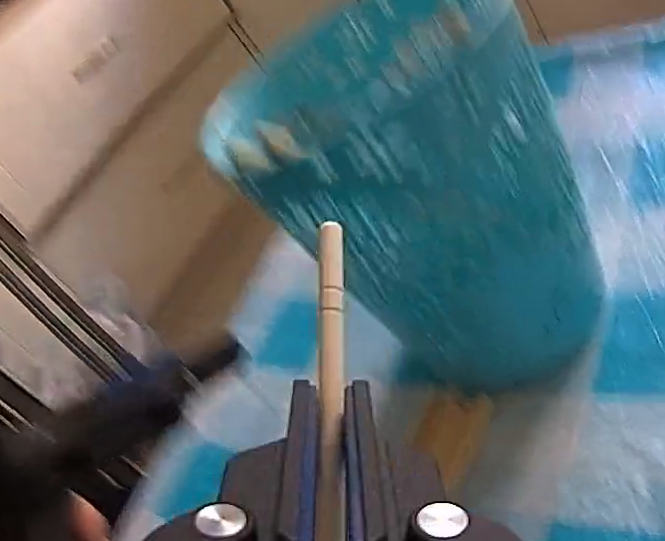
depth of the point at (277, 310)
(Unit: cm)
41.1 cm
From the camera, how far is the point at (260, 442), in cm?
33.3 cm
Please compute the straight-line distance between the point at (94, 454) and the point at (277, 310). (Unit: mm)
207 mm
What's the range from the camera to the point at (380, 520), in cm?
8.3 cm
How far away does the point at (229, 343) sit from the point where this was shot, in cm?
29.0 cm
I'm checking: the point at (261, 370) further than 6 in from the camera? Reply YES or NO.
YES
